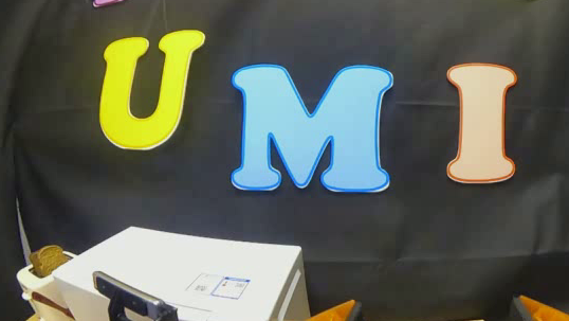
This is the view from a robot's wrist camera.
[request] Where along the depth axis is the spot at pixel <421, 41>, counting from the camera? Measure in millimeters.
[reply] 579 millimeters.
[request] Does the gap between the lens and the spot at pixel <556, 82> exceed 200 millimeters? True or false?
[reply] True.
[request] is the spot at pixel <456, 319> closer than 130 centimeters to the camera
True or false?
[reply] True.
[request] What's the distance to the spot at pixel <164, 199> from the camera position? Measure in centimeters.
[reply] 70.5 centimeters.
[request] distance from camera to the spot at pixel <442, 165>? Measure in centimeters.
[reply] 58.8 centimeters.
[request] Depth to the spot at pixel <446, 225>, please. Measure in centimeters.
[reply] 59.2 centimeters.
